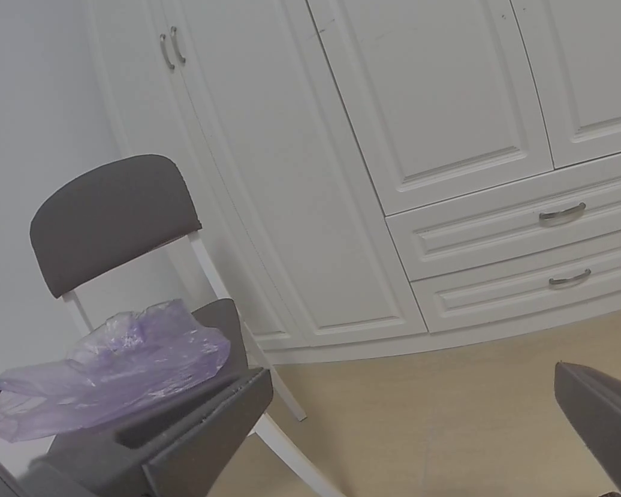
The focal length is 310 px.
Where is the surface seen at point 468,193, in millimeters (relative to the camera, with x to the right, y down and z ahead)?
(334, -115, 596)

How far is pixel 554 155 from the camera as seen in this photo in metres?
0.481

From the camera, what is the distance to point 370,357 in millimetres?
962

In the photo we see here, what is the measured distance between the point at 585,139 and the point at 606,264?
0.320 m

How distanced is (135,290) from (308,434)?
829 mm

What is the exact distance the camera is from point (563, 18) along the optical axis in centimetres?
35.7

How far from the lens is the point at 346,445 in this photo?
71.8 centimetres

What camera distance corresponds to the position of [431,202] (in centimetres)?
64.3

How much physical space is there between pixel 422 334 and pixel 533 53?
76.4 centimetres

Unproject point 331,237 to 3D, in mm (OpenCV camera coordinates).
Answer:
(53, -27, 798)

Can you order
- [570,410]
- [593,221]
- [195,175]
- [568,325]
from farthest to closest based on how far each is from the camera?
[195,175] > [568,325] > [593,221] > [570,410]

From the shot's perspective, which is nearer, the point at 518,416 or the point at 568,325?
the point at 518,416

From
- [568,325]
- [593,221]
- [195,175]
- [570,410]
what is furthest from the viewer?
[195,175]

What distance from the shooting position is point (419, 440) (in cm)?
62.6

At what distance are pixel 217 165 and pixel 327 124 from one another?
347 mm

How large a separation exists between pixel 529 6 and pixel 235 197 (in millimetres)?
835

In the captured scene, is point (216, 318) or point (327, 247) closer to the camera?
point (216, 318)

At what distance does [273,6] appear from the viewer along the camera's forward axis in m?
0.597

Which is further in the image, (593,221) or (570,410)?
(593,221)

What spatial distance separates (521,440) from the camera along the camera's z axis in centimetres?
48.0

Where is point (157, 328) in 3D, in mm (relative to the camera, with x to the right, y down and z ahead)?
(-241, 123, 483)

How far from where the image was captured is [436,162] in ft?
1.976

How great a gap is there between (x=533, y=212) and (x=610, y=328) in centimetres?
39.9
